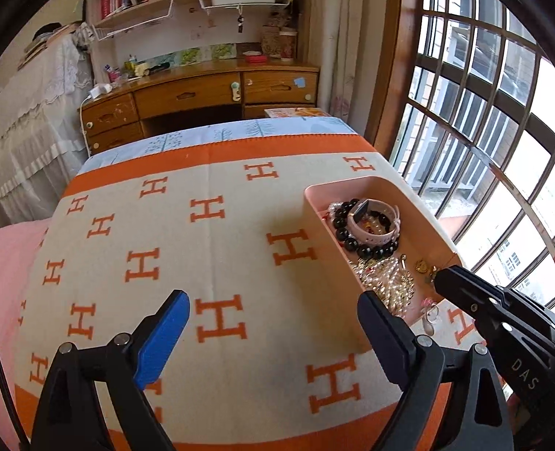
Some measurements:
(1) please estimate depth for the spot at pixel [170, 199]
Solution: Approximately 29.6 centimeters
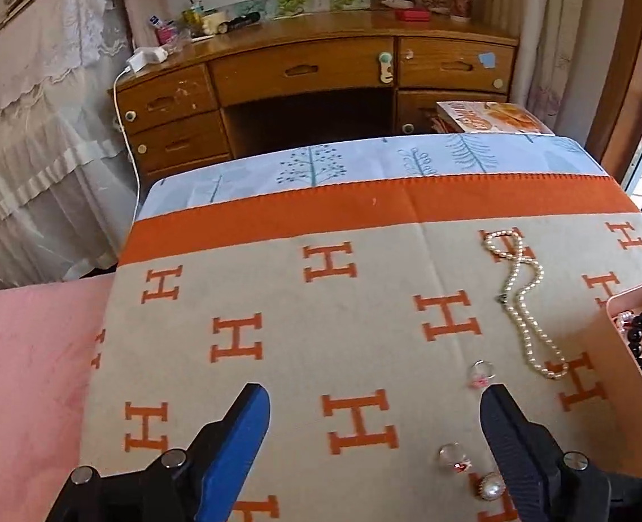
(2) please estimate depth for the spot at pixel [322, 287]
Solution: Approximately 29.8 centimeters
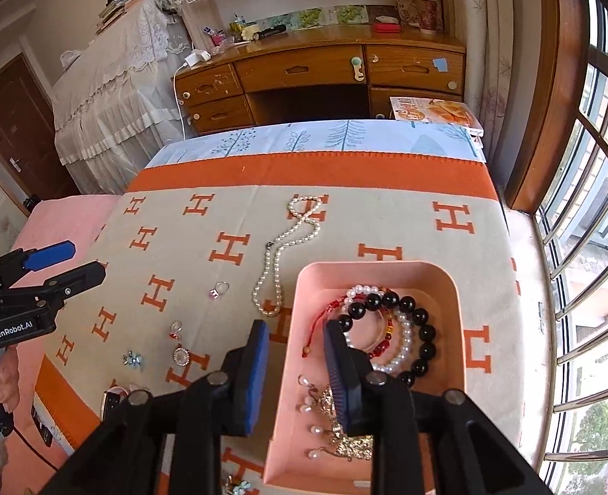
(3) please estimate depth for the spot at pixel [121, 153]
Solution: Approximately 124.4 centimeters
